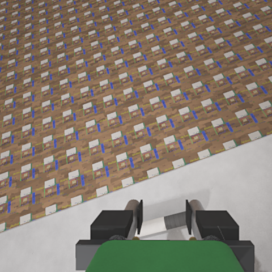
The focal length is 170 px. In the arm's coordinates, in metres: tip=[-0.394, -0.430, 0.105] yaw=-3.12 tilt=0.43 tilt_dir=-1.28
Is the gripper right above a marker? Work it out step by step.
Marker: at (162, 224)
Where the gripper would land: (171, 208)
Gap right in the image ≈ -0.011 m
Gap up in the image ≈ -0.019 m
Image right, in the arm's axes = (cos(yaw), sin(yaw)) = (cos(-3.12), sin(-3.12)) = (-1.000, -0.022)
Image up, in the arm's axes = (-sin(yaw), cos(yaw)) = (0.022, -1.000)
Move = gap right · image right + gap up · image up = -0.011 · (-1.000, -0.022) + (-0.019) · (0.022, -1.000) = (0.011, 0.019) m
Goal = tip + move = (-0.394, -0.430) + (0.011, 0.019) = (-0.383, -0.411) m
Distance to move = √(0.011² + 0.019²) = 0.022 m
Lined up (within 0.02 m)? 0.022 ≥ 0.02, so no
